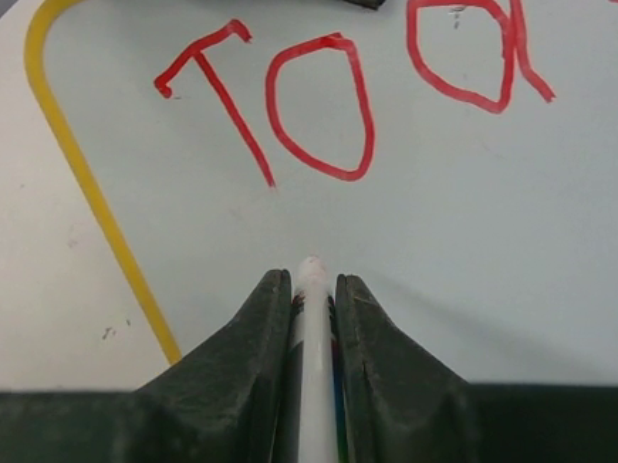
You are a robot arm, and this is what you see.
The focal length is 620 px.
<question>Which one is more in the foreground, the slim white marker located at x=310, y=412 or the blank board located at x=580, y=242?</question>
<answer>The slim white marker</answer>
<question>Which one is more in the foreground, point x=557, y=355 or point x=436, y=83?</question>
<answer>Point x=436, y=83</answer>
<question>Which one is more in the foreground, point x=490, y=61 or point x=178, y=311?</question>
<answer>Point x=490, y=61</answer>
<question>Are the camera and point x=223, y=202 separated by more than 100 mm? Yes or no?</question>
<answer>Yes</answer>
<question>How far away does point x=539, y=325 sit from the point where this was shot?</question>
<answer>About 221 mm</answer>
